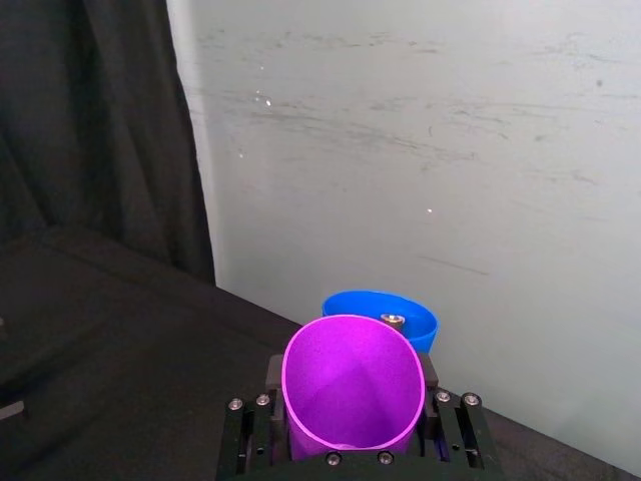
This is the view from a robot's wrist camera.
[request] How far is pixel (282, 230) from me, looking through this camera? Measure in inches. Tell me briefly.
[reply] 33.4 inches.
[request] In terms of depth, which comes first from the camera: pixel (190, 252) or pixel (34, 424)? Answer in a sentence.
[reply] Pretty sure it's pixel (34, 424).
[request] How far is pixel (96, 407) from where the picture was taken? Measure in inches. Tell me briefly.
[reply] Around 14.9 inches.
[request] Could you check if pixel (306, 23) is closer to the camera than 10 inches?
[reply] nope
[request] Say which is more distant from the camera: pixel (119, 335) or pixel (322, 298). Tell me briefly.
[reply] Pixel (322, 298), I'd say.
[request] For the log: distance between pixel (190, 252) and pixel (322, 298)? Measure in inches. Tell me briefly.
[reply] Approximately 12.7 inches.
